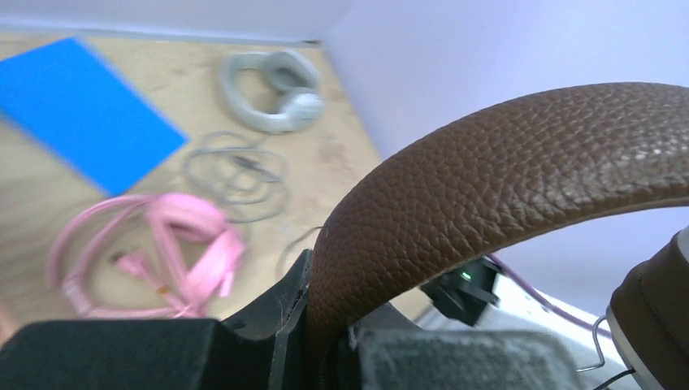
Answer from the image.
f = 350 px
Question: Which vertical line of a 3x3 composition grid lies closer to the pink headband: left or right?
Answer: left

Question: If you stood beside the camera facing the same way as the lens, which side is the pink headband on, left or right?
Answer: left

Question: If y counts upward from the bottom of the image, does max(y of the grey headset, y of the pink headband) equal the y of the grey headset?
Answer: yes

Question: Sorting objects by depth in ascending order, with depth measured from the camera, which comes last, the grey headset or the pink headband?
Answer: the grey headset

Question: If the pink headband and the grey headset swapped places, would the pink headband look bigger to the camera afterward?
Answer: no

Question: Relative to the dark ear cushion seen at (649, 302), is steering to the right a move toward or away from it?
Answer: toward

